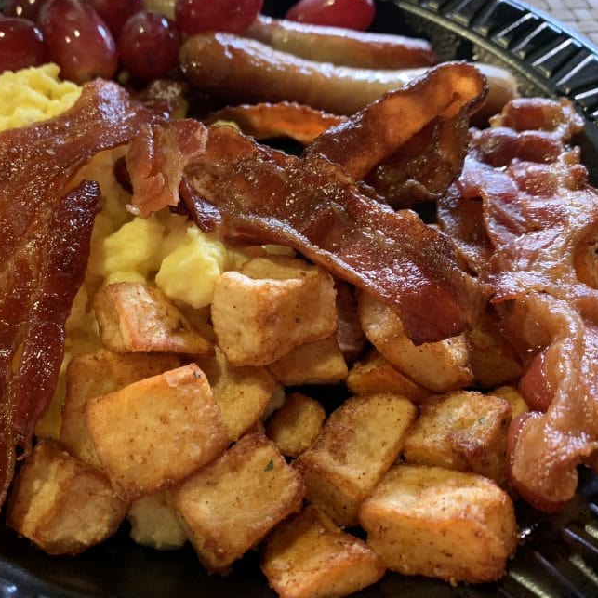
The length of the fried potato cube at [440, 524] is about 3 centimeters.
